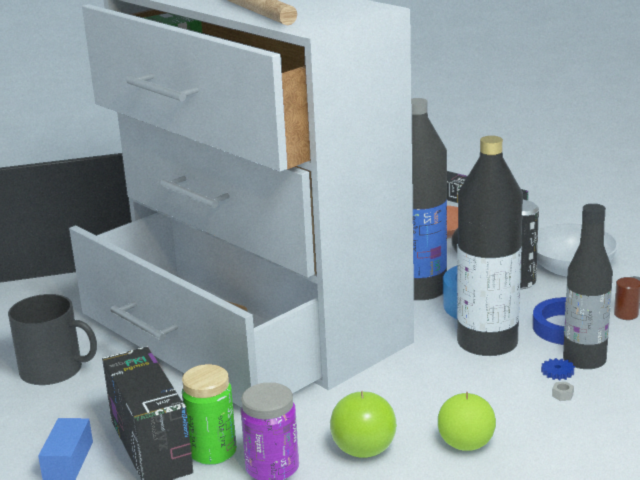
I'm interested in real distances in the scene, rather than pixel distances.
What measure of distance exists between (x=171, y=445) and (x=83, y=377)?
0.969 ft

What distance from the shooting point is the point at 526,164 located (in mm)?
2263

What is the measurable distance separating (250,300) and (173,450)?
39.6 cm

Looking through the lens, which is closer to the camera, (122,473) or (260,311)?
(122,473)

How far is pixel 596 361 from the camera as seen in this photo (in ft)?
5.148

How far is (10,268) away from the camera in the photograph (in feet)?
6.183

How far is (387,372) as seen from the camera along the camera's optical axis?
5.217ft

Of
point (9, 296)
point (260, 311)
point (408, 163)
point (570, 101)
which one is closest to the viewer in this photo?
point (408, 163)

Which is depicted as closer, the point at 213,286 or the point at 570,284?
the point at 570,284

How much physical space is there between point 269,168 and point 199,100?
12.6cm

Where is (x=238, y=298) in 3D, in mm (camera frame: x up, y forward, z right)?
(-90, 1751, -125)

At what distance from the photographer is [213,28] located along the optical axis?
1694 mm

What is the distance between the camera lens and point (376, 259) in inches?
60.89

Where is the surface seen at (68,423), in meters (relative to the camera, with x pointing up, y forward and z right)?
(-0.233, 1.447, -0.320)

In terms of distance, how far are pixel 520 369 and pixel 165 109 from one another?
23.82 inches

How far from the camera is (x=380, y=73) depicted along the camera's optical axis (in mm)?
1446

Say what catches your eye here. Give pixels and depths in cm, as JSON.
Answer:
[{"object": "mug", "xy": [49, 340], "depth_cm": 157.4}, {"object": "block", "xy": [65, 449], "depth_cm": 139.7}]

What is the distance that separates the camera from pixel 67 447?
4.594 ft
